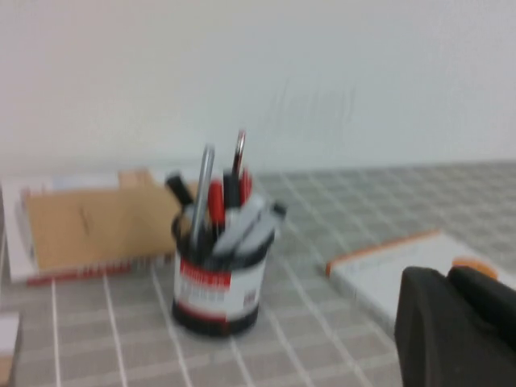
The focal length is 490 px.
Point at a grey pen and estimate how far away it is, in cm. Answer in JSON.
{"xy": [205, 177], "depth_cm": 42.0}
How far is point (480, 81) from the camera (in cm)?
80.6
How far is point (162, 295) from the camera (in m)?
0.479
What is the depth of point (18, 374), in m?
0.381
